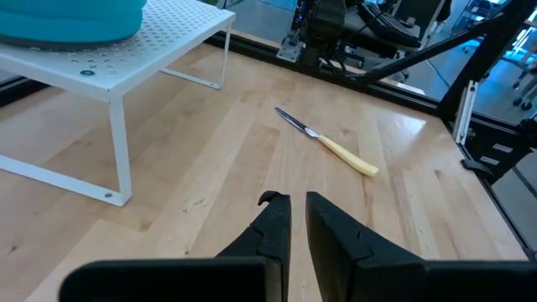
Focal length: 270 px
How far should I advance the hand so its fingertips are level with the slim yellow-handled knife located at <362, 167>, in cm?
Approximately 28.8 cm
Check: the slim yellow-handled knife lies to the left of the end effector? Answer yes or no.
No
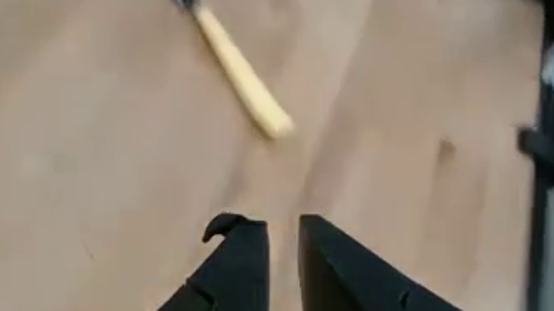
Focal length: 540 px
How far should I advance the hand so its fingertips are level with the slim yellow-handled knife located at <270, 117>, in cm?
Approximately 24.8 cm
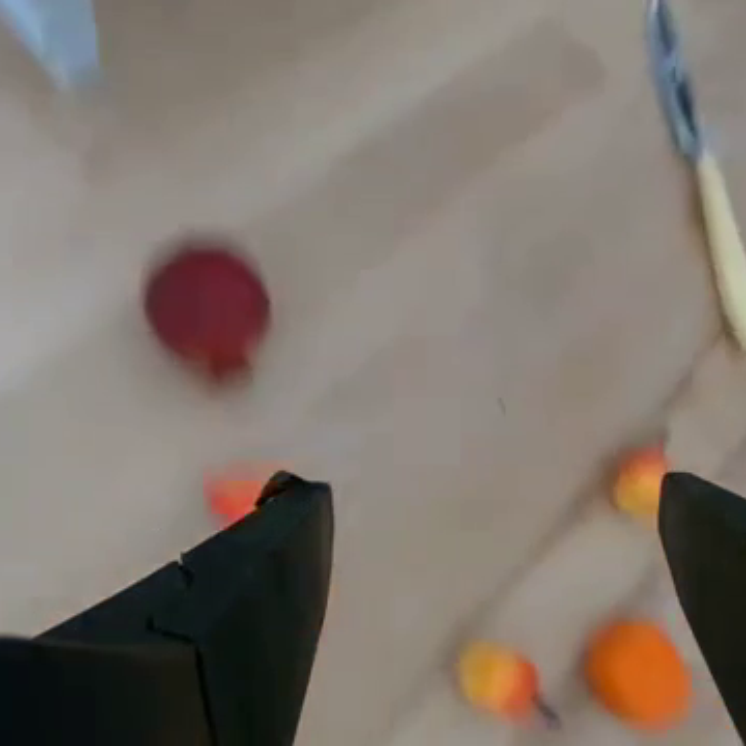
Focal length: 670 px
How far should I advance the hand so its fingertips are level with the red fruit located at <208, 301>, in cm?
Approximately 12.5 cm
